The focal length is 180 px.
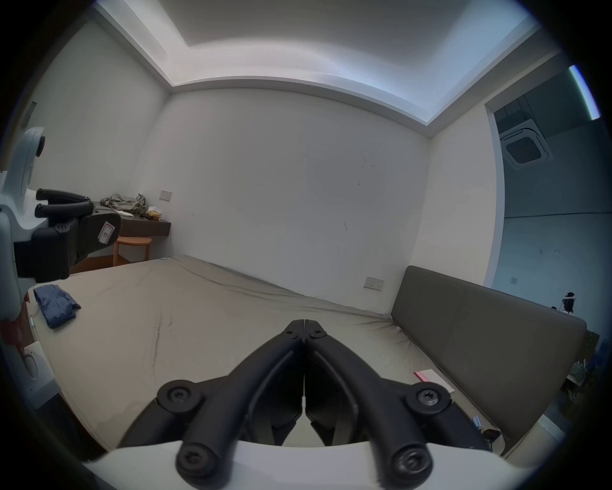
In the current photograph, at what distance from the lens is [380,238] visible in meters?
1.47

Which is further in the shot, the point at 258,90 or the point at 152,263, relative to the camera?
the point at 258,90

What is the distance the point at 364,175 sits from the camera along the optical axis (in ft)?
4.76

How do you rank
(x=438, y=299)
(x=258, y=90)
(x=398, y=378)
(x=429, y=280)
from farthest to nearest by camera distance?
(x=258, y=90), (x=429, y=280), (x=438, y=299), (x=398, y=378)

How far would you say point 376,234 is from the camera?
57.90 inches

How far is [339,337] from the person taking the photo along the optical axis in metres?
0.92

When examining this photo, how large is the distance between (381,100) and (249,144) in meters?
1.34

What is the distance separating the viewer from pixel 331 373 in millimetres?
63

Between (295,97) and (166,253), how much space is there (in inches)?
80.16

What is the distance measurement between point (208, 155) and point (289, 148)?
79.3 centimetres

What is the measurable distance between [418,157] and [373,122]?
55.5 centimetres

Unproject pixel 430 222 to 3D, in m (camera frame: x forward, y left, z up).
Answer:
(1.304, -1.057, 0.194)

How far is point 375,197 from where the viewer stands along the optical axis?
1.46m

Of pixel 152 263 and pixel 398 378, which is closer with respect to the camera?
pixel 398 378

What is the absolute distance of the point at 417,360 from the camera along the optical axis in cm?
77.6

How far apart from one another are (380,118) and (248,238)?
5.626 ft

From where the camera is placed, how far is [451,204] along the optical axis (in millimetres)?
1055

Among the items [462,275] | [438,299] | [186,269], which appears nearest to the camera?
[462,275]

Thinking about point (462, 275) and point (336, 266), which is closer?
point (462, 275)

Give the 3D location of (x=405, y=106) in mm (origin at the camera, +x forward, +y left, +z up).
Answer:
(1293, -1007, 1403)

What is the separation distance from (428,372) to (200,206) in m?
2.08

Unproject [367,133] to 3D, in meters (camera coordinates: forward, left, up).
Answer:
(1.428, -0.574, 1.052)

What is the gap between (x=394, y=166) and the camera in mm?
1442
